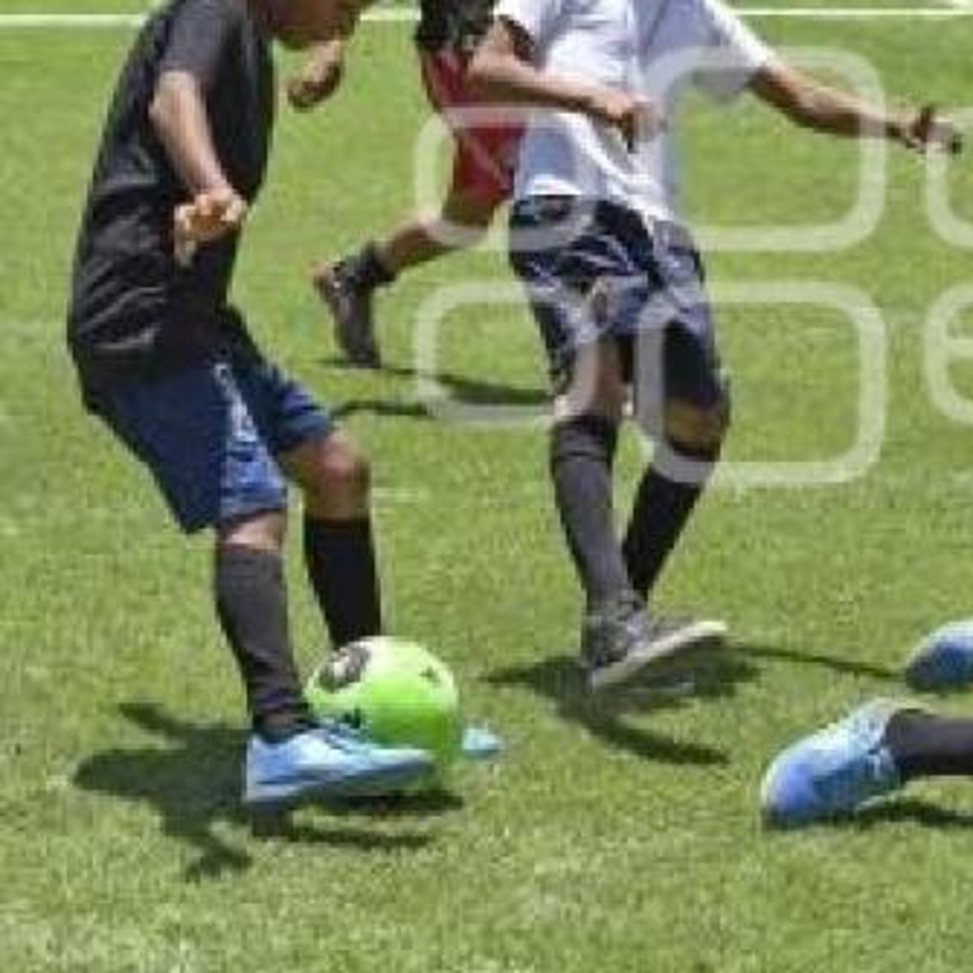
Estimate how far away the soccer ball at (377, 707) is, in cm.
1276.6
